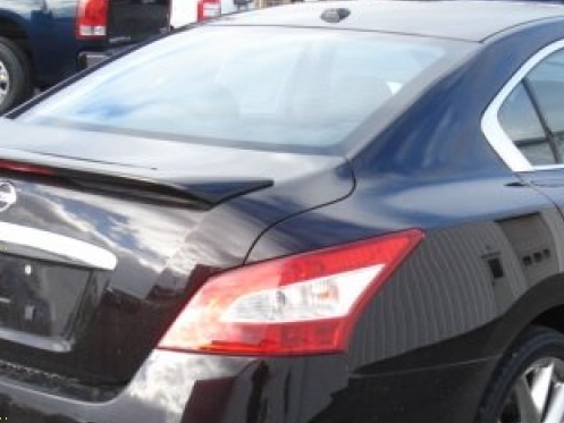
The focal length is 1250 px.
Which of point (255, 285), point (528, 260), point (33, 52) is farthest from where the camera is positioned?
point (33, 52)

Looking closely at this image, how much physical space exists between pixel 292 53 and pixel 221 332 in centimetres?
145

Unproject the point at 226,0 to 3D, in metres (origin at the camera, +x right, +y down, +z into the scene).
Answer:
(-0.64, -2.46, 14.80)

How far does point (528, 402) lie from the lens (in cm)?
347

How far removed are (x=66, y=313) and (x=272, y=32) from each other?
156cm

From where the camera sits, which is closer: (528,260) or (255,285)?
(255,285)

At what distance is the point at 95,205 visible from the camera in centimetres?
309

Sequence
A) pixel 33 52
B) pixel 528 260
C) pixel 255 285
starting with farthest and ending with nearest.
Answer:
pixel 33 52, pixel 528 260, pixel 255 285

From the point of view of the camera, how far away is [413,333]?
9.91ft

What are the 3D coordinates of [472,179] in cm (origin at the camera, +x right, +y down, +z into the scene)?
(53, -9, 344)

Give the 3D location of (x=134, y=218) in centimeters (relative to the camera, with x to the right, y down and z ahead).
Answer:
(-35, 2, 303)

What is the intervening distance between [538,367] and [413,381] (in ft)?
2.05

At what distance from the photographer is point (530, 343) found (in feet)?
11.2

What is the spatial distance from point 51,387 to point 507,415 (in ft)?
4.16

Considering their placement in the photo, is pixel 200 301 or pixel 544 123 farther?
pixel 544 123

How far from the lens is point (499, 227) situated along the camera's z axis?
132 inches

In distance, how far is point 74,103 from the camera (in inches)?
160

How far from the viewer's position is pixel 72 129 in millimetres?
3731

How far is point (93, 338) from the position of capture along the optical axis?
119 inches

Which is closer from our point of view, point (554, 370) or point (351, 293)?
point (351, 293)

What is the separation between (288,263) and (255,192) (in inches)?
9.2

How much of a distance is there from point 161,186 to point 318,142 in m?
0.58

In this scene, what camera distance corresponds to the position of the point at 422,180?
10.9ft
